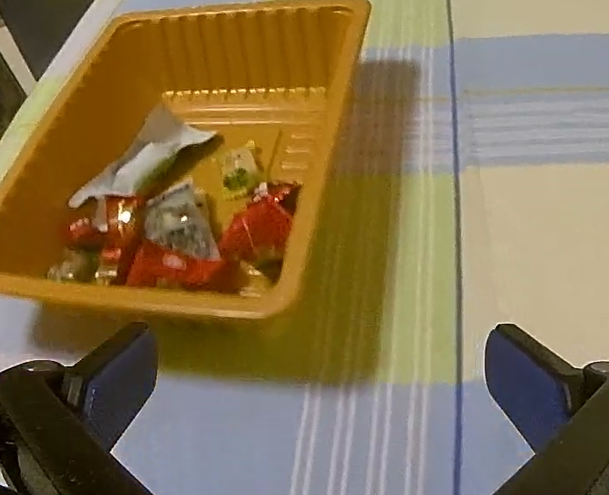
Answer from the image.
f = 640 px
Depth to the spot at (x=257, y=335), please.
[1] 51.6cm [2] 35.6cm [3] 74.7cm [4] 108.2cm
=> 2
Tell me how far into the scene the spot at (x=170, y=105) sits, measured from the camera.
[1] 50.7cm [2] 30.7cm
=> 1
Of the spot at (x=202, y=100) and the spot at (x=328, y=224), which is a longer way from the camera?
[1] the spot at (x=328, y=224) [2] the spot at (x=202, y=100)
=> 2
